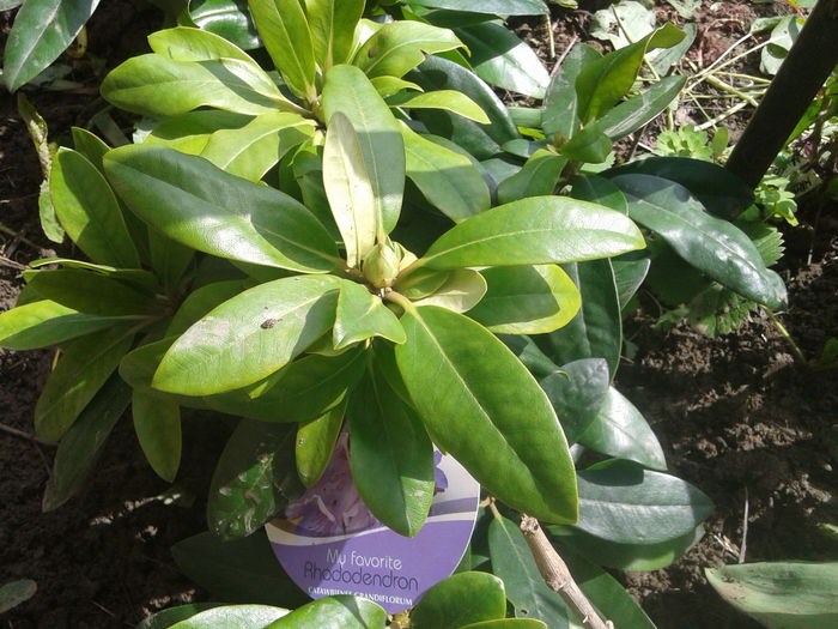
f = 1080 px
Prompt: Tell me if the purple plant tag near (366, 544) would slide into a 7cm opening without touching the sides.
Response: nope

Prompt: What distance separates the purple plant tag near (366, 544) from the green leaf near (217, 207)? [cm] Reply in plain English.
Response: roughly 16.5cm

